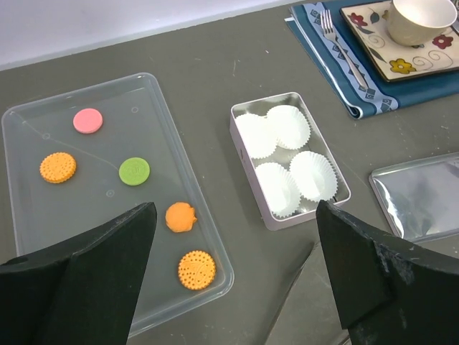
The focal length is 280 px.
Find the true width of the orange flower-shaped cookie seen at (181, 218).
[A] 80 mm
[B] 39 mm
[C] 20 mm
B
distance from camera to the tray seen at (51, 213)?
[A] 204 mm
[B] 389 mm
B
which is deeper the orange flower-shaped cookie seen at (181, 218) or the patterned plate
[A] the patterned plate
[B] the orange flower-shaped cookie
A
